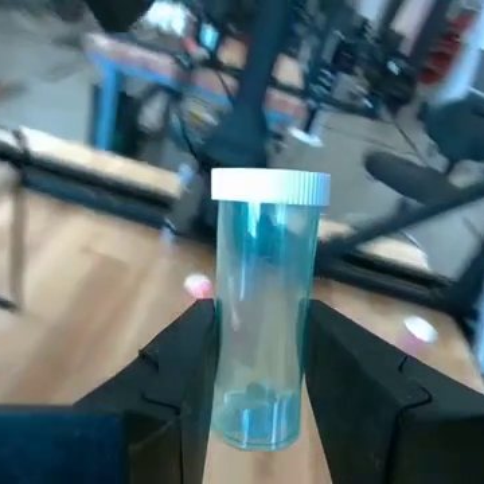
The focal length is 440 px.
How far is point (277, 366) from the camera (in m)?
0.096
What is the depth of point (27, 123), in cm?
278.9
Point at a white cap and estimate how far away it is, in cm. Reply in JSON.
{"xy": [264, 186], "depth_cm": 8.7}
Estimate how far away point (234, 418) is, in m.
0.098
